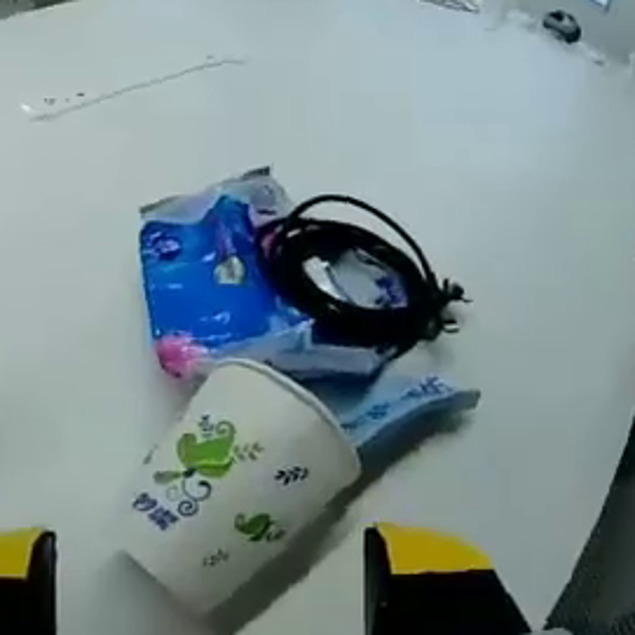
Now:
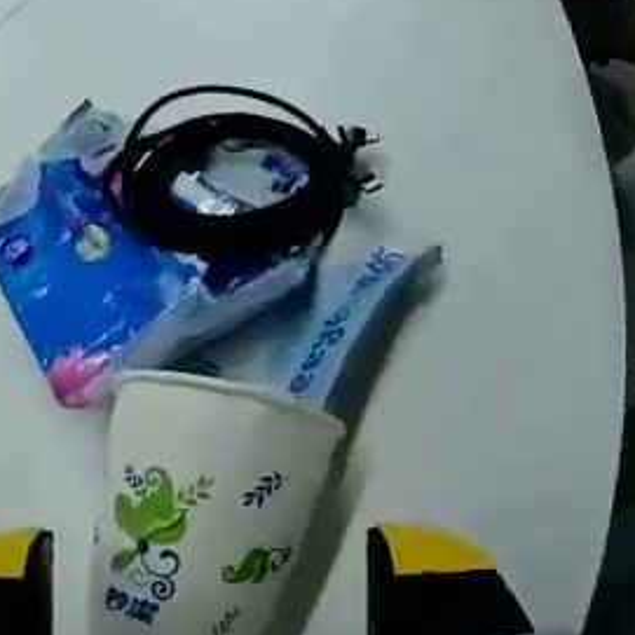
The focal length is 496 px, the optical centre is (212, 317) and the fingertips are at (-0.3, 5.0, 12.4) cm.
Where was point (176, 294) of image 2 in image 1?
[284, 329]
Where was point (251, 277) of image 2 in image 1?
[337, 349]
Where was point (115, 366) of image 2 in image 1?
[215, 357]
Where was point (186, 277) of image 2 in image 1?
[294, 323]
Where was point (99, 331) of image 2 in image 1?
[208, 332]
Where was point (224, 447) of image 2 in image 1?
[281, 431]
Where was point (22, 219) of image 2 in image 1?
[182, 227]
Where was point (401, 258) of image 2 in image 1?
[448, 389]
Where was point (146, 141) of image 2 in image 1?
[302, 221]
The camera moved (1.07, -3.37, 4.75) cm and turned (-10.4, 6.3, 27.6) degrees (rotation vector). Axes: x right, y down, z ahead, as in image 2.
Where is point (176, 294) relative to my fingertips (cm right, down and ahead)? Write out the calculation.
Match in image 1: (284, 329)
Lens distortion: small
Corrected for the turn = (284, 329) rotated by (10.4, -6.3, -27.6) degrees = (208, 220)
Parallax in y = 220 − 294 = -74 px
Pixels from centre = 220 − 317 = -97 px
Depth = (focal length × move down − pixels from centre × move ahead) / parallax = (496 × (-3.37) − (-97) × 4.75) / (-74) = (-1671.52 − (-460.75)) / (-74) = -1210.77 / (-74) = 16.4 cm
Right of the camera = (x − centre x) × depth / focal length = (176 − 212) × 16.4 / 496 = -1.2 cm
Down from the camera = (y − centre y) × depth / focal length = (294 − 317) × 16.4 / 496 = -0.8 cm
From the fingertips = (right, down, depth) − fingertips = (-1.2, -0.8, 16.4) − (-0.3, 5.0, 12.4) = (-0.9, -5.8, 4.0) cm
Between the fingers? no
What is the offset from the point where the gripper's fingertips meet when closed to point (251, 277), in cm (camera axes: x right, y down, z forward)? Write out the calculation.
Match in image 1: (337, 349)
Lens distortion: small
Corrected for the turn = (337, 349) rotated by (10.4, -6.3, -27.6) degrees = (263, 214)
Parallax in y = 214 − 277 = -63 px
Pixels from centre = 214 − 317 = -103 px
Depth = (focal length × move down − pixels from centre × move ahead) / parallax = (496 × (-3.37) − (-103) × 4.75) / (-63) = (-1671.52 − (-489.25)) / (-63) = -1182.27 / (-63) = 18.8 cm
Right of the camera = (x − centre x) × depth / focal length = (251 − 212) × 18.8 / 496 = 1.5 cm
Down from the camera = (y − centre y) × depth / focal length = (277 − 317) × 18.8 / 496 = -1.5 cm
From the fingertips = (right, down, depth) − fingertips = (1.5, -1.5, 18.8) − (-0.3, 5.0, 12.4) = (1.8, -6.5, 6.4) cm
Between the fingers? no
